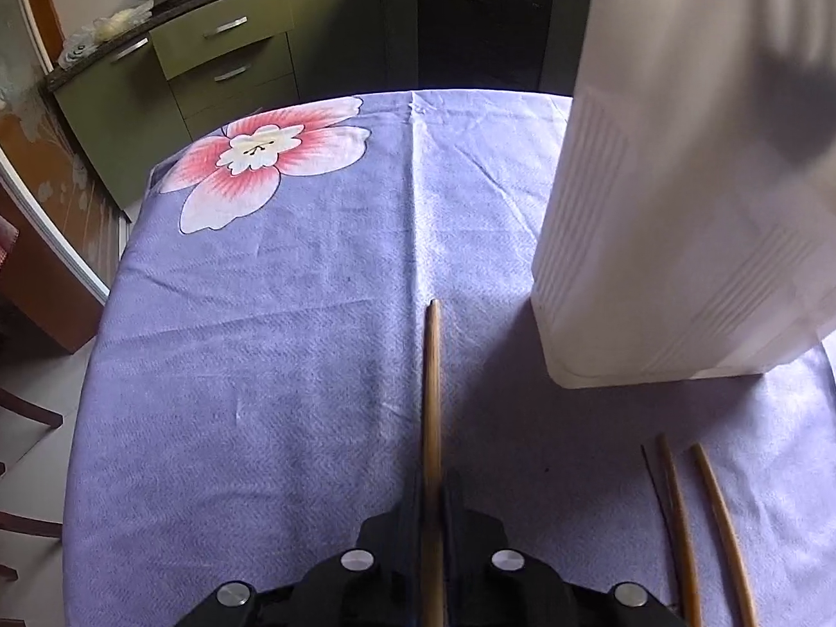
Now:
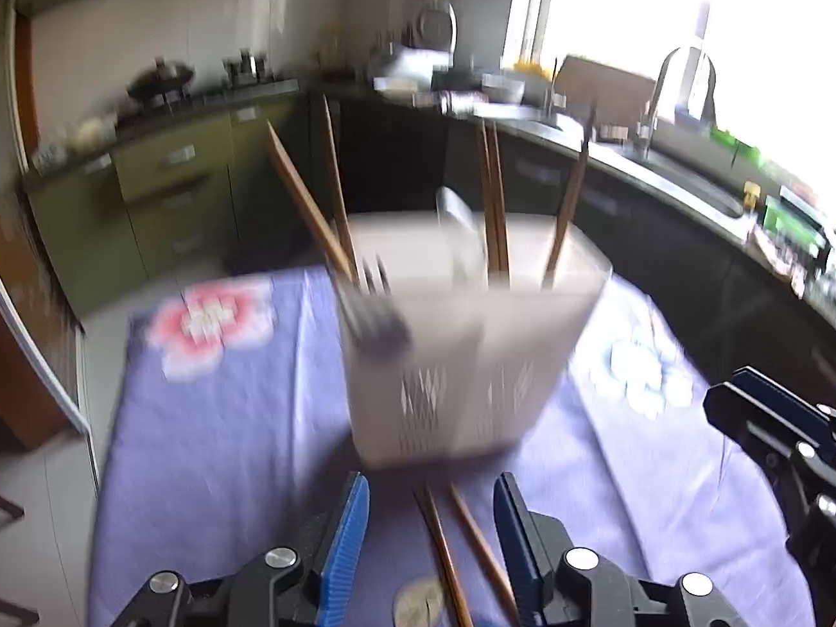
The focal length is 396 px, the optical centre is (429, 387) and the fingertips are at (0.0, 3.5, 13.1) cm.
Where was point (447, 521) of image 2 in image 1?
[687, 494]
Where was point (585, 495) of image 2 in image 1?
[824, 463]
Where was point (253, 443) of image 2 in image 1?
[330, 332]
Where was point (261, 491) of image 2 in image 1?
[345, 421]
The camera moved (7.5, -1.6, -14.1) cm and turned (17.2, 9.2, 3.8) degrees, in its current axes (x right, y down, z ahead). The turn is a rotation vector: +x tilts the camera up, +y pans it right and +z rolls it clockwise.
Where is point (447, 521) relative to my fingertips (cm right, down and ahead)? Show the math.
Match in image 1: (687, 494)
Lens distortion: too large to triangulate
Depth by eye ≈ 26.5 cm
Right of the camera ≈ 1.2 cm
Down from the camera ≈ 9.3 cm
From the fingertips = (right, down, depth) - fingertips = (1.2, 9.3, 26.5) - (0.0, 3.5, 13.1) = (1.2, 5.8, 13.4) cm
Between the fingers? no
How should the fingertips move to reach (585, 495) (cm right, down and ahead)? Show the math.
Match in image 1: (824, 463)
Lens distortion: too large to triangulate
Depth by eye ≈ 28.6 cm
Right of the camera ≈ 12.3 cm
Down from the camera ≈ 8.5 cm
From the fingertips = (right, down, depth) - fingertips = (12.3, 8.5, 28.6) - (0.0, 3.5, 13.1) = (12.3, 5.0, 15.5) cm
Between the fingers? no
